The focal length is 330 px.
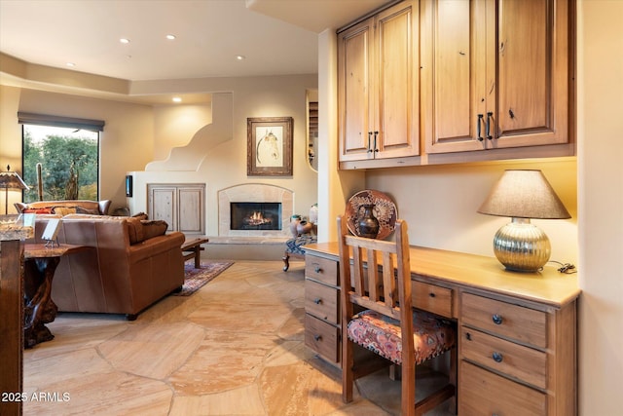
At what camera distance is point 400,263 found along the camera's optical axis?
1396mm

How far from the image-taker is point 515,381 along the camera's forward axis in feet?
4.25

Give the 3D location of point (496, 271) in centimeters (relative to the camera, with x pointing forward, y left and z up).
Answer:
(160, -90, -31)

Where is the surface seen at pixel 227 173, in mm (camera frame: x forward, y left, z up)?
(6094, 1553, 628)

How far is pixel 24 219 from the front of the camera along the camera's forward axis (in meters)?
1.39

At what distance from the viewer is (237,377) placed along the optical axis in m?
2.09

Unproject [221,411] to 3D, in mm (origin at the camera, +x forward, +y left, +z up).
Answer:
(1750, 477, -1078)

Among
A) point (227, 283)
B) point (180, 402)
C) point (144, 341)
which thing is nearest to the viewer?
point (180, 402)

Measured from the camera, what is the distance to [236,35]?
4391 mm

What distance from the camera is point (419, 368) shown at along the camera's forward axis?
217cm

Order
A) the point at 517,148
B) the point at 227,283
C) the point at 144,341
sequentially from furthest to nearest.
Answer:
the point at 227,283
the point at 144,341
the point at 517,148

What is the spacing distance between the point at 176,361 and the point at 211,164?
439cm

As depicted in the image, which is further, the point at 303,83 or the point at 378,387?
the point at 303,83

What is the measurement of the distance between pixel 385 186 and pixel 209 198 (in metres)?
4.35

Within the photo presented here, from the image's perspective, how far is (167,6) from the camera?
3.65 metres

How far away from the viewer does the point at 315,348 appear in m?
2.16

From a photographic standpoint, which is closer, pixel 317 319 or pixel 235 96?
pixel 317 319

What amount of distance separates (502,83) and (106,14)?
4.30m

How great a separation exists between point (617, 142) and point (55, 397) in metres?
2.97

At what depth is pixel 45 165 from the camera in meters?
6.23

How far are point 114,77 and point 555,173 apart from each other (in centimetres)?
692

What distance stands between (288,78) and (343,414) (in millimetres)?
5470

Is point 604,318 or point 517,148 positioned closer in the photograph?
point 604,318
